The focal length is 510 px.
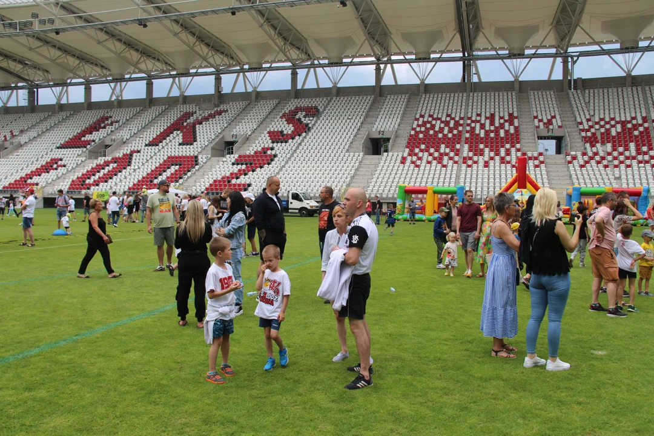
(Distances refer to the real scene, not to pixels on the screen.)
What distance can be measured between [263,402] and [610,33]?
35.7 metres

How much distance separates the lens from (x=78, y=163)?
39719 millimetres

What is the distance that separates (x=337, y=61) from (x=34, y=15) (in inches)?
772

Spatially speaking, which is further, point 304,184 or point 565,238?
point 304,184

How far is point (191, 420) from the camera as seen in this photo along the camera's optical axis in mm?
3590

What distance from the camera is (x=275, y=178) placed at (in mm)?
6785

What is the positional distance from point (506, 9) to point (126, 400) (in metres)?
30.8

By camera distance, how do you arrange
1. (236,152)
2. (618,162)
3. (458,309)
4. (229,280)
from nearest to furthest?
(229,280), (458,309), (618,162), (236,152)

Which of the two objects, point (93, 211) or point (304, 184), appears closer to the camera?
point (93, 211)

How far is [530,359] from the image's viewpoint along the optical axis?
4.73 meters

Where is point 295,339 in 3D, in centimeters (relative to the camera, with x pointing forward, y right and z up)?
(551, -34, -132)

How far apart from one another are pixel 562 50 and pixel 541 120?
4778 mm

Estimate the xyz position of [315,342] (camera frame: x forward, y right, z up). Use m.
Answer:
(5.41, -0.12, -1.33)

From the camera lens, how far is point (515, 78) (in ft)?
120

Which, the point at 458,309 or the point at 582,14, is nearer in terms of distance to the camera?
the point at 458,309

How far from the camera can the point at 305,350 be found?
5133 millimetres

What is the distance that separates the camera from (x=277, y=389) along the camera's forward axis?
4168 millimetres

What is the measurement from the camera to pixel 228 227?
6816mm

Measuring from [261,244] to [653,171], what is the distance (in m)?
27.5

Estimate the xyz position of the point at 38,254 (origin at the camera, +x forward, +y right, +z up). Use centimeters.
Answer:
(1189, -679, -86)

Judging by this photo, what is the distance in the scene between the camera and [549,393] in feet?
13.5

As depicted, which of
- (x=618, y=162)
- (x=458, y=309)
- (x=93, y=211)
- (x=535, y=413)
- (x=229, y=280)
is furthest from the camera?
(x=618, y=162)

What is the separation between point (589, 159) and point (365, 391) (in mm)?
29904
